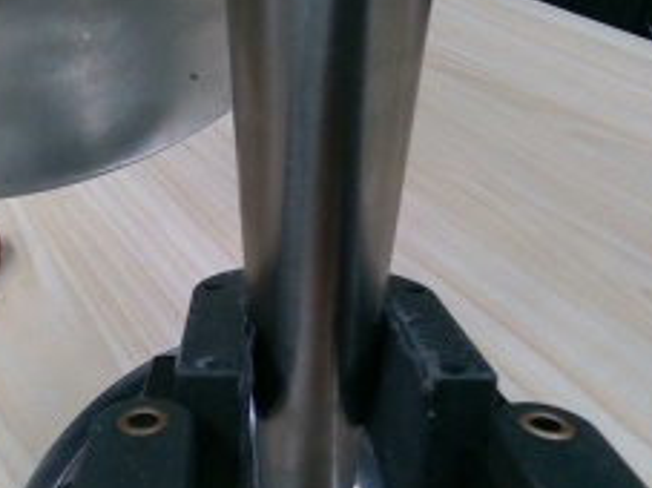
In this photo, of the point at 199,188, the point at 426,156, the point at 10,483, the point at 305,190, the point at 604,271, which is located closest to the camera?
the point at 305,190

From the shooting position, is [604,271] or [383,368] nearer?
[383,368]

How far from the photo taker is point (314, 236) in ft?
0.21

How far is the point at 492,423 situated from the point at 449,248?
16.8 centimetres

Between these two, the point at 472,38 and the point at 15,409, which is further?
the point at 472,38

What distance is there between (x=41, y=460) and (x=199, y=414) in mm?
116

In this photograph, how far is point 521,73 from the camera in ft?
1.11

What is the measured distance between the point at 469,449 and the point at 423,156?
0.21 metres

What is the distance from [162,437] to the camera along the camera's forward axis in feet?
0.20

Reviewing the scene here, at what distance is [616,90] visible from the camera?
0.33m

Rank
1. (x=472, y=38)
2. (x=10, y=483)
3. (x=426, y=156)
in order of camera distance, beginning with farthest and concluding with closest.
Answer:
(x=472, y=38)
(x=426, y=156)
(x=10, y=483)

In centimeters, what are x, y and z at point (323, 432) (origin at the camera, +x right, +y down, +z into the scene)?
(-0.1, 2.6, 8.6)

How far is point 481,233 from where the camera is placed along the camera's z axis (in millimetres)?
243

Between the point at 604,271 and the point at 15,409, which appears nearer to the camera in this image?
the point at 15,409

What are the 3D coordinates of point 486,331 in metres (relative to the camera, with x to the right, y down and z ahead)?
(0.051, 0.028, 0.207)

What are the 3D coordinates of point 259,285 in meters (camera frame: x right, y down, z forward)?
(-0.008, 0.005, 0.074)

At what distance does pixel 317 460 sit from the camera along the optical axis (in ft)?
0.29

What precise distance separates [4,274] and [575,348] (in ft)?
0.64

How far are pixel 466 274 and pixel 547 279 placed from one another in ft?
0.09

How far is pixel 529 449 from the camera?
6.5 cm

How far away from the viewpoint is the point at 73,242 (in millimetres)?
226

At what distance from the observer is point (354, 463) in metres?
0.10

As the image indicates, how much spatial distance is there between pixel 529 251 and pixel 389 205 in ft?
0.60
